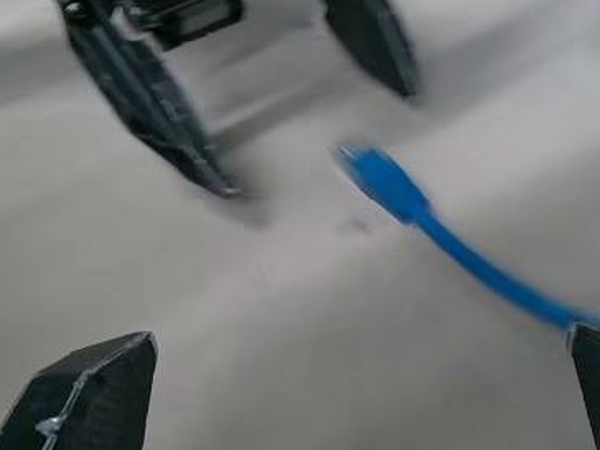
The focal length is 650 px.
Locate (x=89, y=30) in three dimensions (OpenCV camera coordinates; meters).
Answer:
(-0.063, -0.058, 0.201)

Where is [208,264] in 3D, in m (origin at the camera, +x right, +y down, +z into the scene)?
(-0.026, 0.011, 0.182)

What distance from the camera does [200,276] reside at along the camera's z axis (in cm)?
17.9

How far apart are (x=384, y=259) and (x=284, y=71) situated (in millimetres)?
108

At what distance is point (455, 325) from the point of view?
0.485 ft

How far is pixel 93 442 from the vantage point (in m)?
0.07

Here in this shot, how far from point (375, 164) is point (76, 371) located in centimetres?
13.5

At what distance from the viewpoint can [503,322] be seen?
0.478 ft

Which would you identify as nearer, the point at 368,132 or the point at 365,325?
the point at 365,325

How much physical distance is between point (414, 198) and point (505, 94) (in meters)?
0.06

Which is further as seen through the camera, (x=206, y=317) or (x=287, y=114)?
(x=287, y=114)

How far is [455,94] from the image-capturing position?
218 mm

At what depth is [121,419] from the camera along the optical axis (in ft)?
0.28

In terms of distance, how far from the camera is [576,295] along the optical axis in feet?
0.48

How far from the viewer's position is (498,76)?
8.68 inches

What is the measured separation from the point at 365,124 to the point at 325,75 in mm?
36

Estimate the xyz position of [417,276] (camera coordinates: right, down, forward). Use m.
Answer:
(0.029, 0.013, 0.163)

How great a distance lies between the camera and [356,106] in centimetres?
22.4

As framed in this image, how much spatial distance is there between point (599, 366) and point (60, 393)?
72 mm

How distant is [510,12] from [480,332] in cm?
15.1
